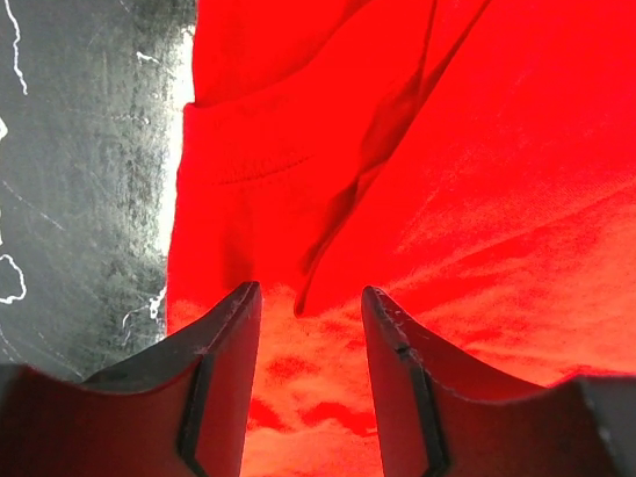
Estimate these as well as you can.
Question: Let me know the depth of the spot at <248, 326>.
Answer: 12.6 centimetres

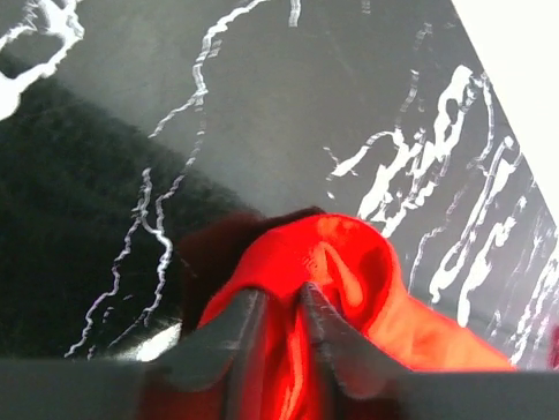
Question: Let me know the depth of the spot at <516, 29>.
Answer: 19.7 centimetres

